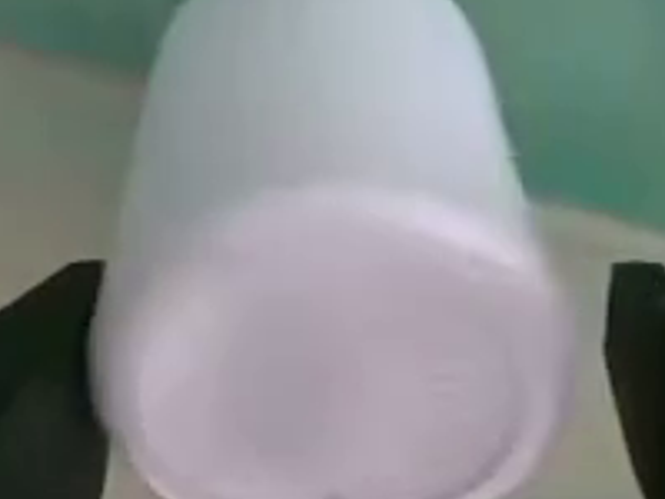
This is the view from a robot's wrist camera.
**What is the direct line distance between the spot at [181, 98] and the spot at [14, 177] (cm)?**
Roughly 6.5 cm in a straight line.

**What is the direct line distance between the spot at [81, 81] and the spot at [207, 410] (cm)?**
Roughly 7.1 cm in a straight line.

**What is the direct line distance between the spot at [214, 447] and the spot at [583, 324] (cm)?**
Roughly 9.8 cm in a straight line.

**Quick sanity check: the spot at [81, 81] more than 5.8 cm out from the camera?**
yes

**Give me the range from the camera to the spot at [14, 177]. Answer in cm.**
Approximately 15.9 cm.

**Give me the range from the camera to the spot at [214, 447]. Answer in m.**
Estimated at 0.091 m.

